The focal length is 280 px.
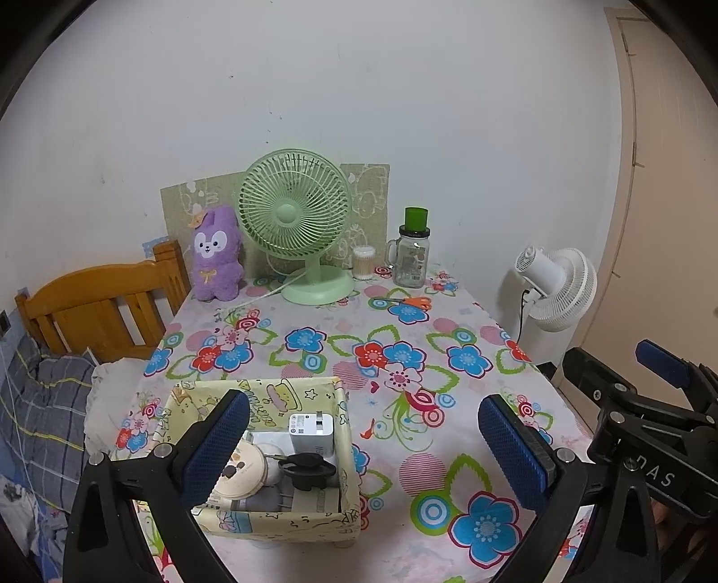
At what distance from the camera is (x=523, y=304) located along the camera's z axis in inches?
29.71

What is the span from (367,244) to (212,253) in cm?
39.4

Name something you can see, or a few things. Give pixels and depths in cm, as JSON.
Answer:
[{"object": "purple plush", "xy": [217, 254], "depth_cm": 55.1}, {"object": "flowered table", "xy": [382, 341], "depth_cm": 48.2}, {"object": "white charger", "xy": [312, 431], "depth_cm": 26.0}, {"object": "round compact", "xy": [242, 472], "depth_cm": 23.2}, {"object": "white floor fan", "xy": [556, 286], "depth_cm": 68.0}, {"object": "cotton-swab jar", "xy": [363, 261], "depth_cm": 66.2}]

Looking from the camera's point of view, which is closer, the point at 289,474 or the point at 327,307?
the point at 289,474

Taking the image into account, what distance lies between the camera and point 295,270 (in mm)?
722

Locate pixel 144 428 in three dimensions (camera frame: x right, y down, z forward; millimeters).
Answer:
(-322, 171, 288)

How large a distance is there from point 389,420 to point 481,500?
0.159 metres

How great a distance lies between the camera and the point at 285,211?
16.82 inches

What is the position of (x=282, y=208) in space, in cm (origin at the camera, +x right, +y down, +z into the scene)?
(-13.2, -17.6, 42.5)

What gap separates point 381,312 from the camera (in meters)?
0.557

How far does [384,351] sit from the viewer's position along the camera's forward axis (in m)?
0.459

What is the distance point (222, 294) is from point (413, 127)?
24.42 inches

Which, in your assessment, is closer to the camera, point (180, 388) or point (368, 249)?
point (180, 388)

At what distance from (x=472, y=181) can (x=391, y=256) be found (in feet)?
1.061

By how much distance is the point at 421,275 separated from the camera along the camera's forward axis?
636mm

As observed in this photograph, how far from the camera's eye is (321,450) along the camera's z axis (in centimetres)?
27.7

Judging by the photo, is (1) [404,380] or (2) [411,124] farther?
(2) [411,124]

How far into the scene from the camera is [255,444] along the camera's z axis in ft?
0.915
